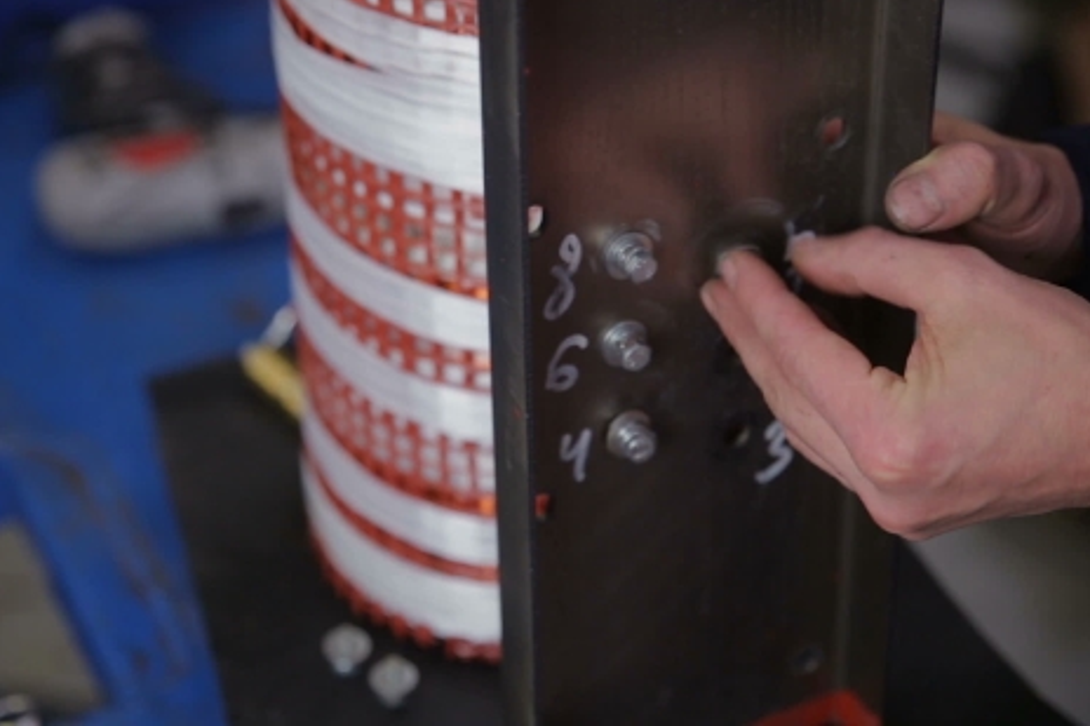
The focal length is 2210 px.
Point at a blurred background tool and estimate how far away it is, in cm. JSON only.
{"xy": [149, 149], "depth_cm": 151.6}
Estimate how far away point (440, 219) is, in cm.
92.7
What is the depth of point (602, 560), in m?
0.949
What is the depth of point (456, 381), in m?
0.968
